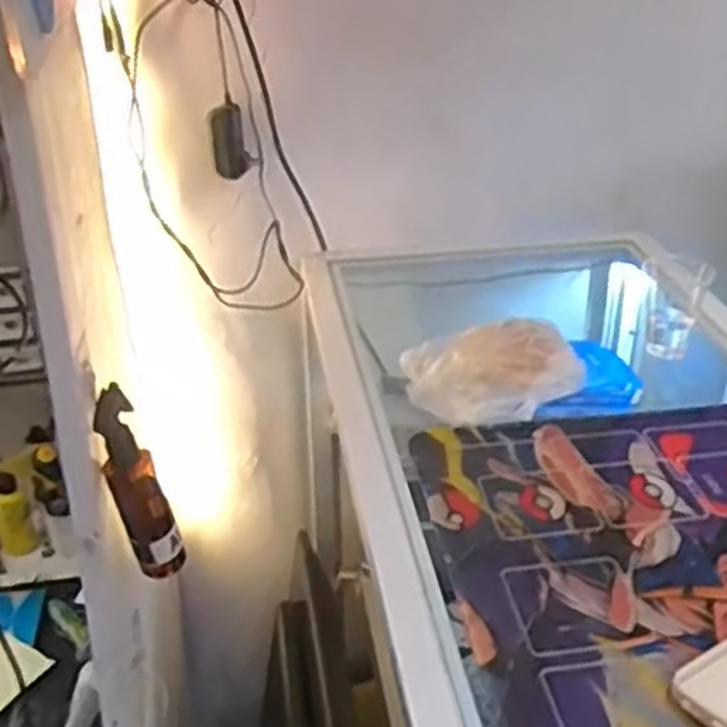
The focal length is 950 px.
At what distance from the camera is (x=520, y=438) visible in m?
0.737

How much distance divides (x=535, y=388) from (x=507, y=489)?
4.93 inches

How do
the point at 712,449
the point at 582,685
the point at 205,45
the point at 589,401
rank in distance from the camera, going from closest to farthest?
the point at 582,685 → the point at 712,449 → the point at 205,45 → the point at 589,401

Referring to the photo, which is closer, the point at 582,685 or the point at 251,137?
the point at 582,685

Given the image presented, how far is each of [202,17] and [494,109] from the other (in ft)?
1.151

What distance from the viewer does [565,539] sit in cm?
63.2

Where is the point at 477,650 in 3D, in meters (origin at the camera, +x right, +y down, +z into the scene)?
(0.066, 0.165, 0.548)

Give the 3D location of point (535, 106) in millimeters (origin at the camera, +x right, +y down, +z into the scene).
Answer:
(202, -302, 1117)

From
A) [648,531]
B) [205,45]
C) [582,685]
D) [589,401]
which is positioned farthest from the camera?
[589,401]

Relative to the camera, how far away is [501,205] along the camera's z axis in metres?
1.137

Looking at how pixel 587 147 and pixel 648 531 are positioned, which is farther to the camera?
pixel 587 147

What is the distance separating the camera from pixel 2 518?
3.468 ft

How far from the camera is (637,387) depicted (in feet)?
3.518

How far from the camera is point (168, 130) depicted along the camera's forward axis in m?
0.971

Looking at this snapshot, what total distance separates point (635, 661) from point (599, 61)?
31.05 inches

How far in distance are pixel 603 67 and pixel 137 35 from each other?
0.537 metres

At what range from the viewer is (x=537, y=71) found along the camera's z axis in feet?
3.615

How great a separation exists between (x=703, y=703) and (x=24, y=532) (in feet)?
2.621

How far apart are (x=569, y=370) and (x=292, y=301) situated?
377mm

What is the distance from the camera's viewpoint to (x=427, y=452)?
2.359ft

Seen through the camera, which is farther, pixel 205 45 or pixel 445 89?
pixel 445 89

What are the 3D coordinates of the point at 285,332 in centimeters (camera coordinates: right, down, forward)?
(-8.8, -3.5, 108.8)

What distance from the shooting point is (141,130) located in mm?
961
